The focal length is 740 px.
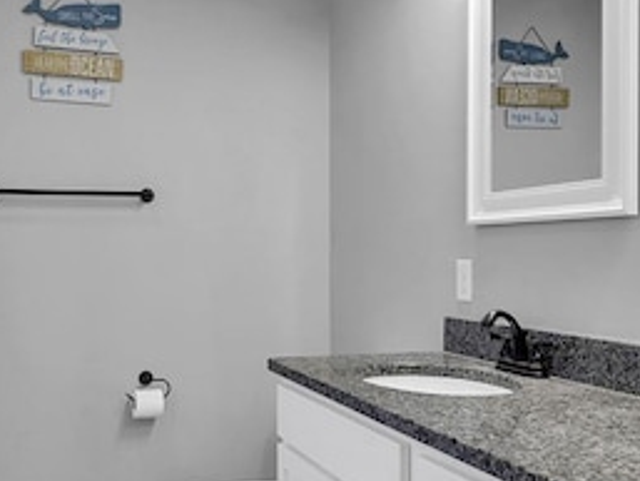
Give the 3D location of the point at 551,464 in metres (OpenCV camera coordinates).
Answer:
(0.31, 0.31, 1.09)

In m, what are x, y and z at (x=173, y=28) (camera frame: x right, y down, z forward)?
(-0.58, -0.83, 2.84)

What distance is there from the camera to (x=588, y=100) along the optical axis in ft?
6.04

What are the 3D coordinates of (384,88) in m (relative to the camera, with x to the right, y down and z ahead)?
(0.21, -0.54, 2.72)

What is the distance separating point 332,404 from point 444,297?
2.54 feet

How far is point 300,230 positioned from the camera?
3.07 meters

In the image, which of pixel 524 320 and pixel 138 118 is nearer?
pixel 524 320

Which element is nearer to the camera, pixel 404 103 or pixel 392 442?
pixel 392 442

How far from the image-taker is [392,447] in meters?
1.45

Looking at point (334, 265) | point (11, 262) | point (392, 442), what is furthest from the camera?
point (334, 265)

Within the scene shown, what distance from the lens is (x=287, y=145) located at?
10.00 ft

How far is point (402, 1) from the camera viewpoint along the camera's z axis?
8.53ft

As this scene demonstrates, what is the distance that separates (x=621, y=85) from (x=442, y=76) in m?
0.74

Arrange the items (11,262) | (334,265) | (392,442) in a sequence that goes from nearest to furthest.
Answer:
(392,442), (11,262), (334,265)

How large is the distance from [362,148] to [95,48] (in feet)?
3.53

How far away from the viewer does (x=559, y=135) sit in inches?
76.6

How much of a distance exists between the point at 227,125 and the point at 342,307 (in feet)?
2.82

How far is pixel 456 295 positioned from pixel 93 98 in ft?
4.88

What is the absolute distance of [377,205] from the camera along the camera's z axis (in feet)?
9.06

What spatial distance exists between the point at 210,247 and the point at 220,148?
40 centimetres

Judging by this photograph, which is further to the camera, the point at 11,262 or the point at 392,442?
the point at 11,262

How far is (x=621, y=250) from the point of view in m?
1.76

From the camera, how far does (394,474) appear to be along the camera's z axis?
56.6 inches
